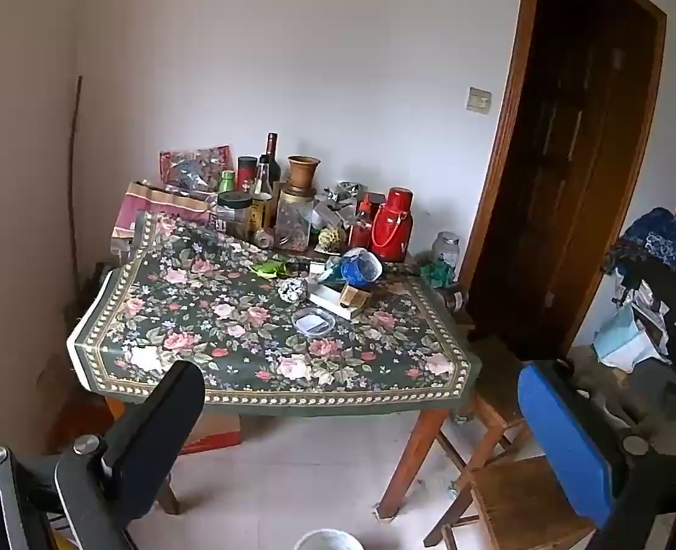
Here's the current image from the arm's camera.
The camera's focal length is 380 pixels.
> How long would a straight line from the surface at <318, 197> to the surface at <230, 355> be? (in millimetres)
714 mm.
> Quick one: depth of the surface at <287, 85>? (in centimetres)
108.3 cm.
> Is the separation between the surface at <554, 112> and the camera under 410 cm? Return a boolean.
True
